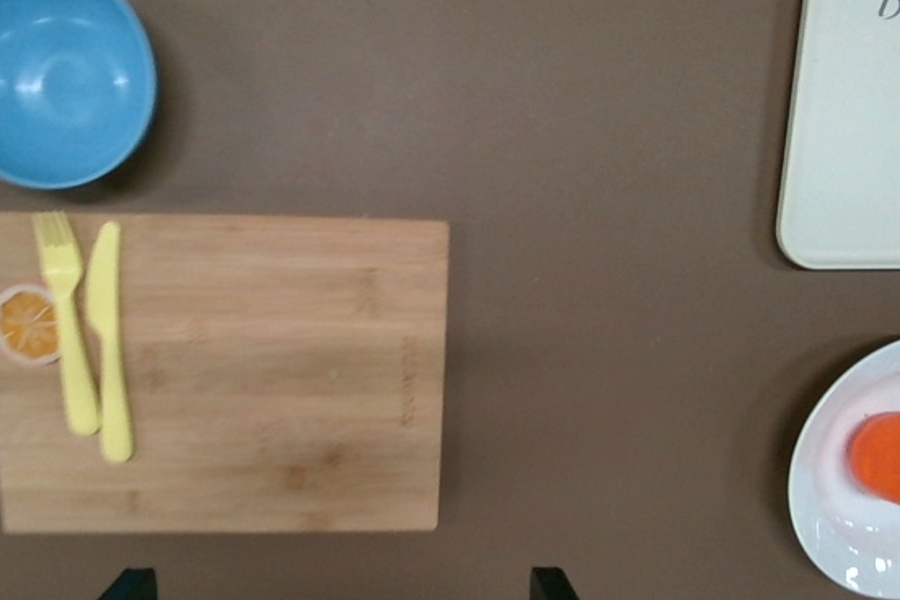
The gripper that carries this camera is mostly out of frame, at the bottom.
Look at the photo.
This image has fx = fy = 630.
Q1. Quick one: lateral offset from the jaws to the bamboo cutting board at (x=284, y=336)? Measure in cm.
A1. Left by 6.3 centimeters

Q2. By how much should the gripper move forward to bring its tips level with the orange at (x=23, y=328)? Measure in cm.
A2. About 28.3 centimeters

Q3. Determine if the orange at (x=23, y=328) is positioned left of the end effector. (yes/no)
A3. Yes

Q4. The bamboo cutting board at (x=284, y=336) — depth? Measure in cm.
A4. About 45.7 centimeters

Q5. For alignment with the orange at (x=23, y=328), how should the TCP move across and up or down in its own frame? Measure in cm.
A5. Left by 24.5 centimeters, then up by 4.8 centimeters

